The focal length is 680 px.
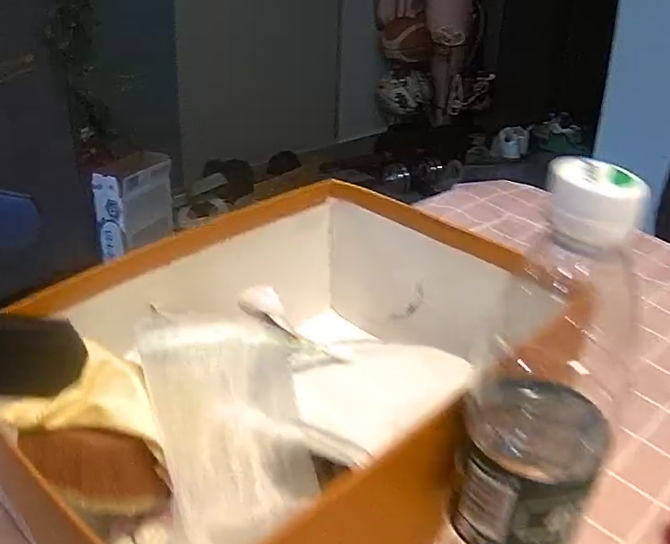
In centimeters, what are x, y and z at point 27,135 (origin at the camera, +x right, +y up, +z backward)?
(-79.7, 38.5, -166.7)

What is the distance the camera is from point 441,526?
12.23 inches

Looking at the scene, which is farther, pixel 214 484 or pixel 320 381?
pixel 320 381

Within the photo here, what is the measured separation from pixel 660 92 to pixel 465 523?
6.363 ft

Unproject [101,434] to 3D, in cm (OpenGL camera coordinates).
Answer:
(-10.7, -7.0, -29.5)

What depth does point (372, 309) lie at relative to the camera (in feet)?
1.712

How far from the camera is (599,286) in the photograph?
0.736 feet

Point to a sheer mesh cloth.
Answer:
(233, 430)

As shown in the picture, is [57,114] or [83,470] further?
[57,114]

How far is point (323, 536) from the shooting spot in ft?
0.793

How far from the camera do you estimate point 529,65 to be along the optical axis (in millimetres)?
3175

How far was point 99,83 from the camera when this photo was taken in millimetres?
2088

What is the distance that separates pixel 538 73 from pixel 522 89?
5.65 inches

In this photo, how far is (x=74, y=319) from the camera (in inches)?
14.82

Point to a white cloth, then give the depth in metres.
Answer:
[390, 375], 0.360 metres

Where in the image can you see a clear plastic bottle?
(546, 430)

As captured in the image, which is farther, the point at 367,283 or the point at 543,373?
the point at 367,283

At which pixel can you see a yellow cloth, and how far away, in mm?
[105, 384], 301 mm

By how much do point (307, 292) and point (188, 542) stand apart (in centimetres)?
28.5

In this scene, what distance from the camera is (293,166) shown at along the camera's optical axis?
8.117 ft

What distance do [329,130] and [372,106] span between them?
0.872ft
